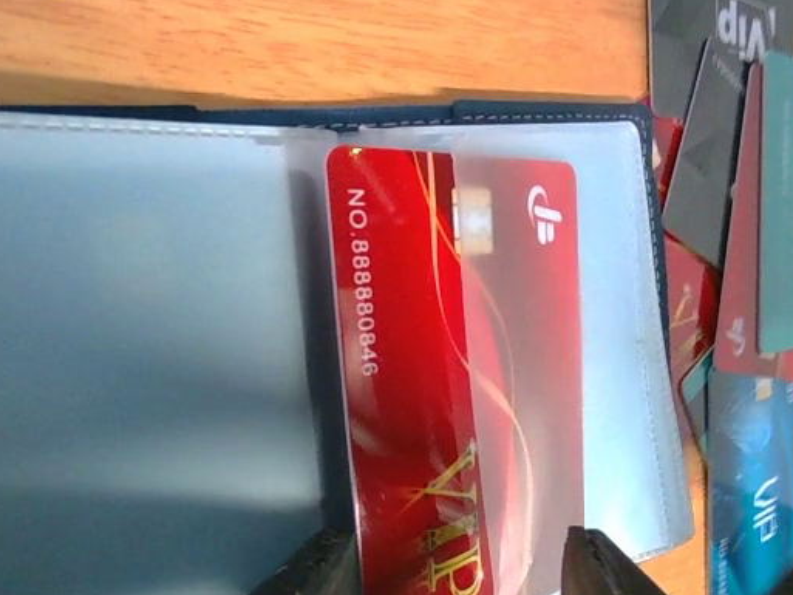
How far does the hand need to go straight ahead to be even with the blue VIP card at <755, 413>? Give it in mm. Answer: around 86 mm
Estimate the sideways and vertical offset of the red VIP card at <458, 312> from the gripper's line of sight. Give it in mm. Answer: 1 mm to the left; 33 mm up
Depth of the red VIP card at <458, 312> from the viewer? Give it in mm. Answer: around 101 mm
How far is the blue VIP card at <755, 413> laterally from where the fingertips are? Give it in mm. Answer: 89 mm to the right
